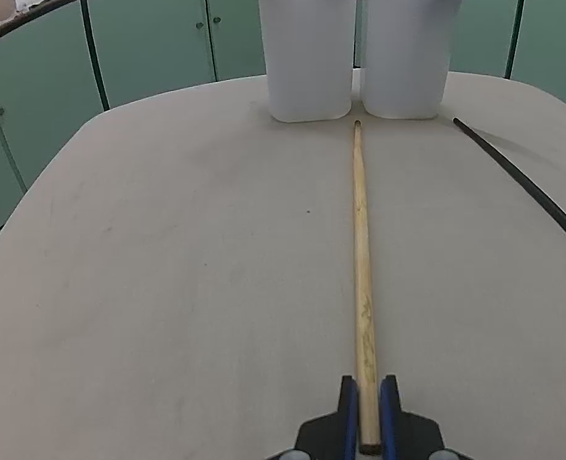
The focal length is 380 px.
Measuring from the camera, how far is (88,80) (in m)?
1.251

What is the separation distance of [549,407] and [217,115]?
324 mm

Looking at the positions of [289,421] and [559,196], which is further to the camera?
[559,196]

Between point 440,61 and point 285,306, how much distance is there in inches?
8.89

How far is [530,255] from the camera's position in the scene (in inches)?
6.07

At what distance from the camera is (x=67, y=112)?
1.256 meters

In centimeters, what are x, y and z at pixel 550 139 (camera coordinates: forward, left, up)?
(25.5, -21.5, 8.7)

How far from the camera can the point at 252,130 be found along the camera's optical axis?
29.3 centimetres

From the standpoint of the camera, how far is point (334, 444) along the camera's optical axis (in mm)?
78

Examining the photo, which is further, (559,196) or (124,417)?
(559,196)

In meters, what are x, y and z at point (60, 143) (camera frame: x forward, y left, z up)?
(1.289, 0.894, 0.374)

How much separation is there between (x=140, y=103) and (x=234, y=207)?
0.285m

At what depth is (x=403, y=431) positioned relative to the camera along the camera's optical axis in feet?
0.263

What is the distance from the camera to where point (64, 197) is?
0.874 ft

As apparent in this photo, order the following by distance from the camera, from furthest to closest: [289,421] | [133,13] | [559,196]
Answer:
1. [133,13]
2. [559,196]
3. [289,421]

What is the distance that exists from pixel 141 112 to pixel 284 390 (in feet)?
1.174

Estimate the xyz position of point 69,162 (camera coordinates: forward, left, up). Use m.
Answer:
(0.321, 0.208, 0.073)

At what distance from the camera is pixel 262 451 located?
0.105 m

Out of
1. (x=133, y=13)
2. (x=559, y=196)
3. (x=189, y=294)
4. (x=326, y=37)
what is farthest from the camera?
(x=133, y=13)

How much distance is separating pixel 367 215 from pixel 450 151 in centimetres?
9.9

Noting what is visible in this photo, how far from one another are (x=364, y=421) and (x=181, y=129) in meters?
0.284

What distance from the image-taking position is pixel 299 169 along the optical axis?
23.5 cm

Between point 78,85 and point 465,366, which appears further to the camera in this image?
point 78,85
